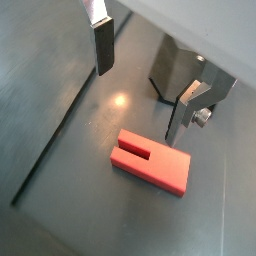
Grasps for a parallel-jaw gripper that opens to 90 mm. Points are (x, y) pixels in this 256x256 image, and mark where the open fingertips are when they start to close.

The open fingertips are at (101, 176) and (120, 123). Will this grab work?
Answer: No

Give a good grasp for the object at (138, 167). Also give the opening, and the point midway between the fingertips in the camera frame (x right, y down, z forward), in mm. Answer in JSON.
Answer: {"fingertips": [[141, 190], [155, 139]], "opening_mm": 63, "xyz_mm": [34, 35, 218]}

